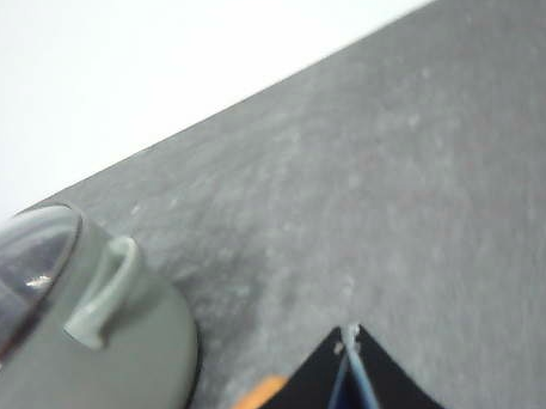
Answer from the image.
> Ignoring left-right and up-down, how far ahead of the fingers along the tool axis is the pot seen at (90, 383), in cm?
14.7
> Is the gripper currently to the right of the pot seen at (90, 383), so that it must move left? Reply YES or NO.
YES.
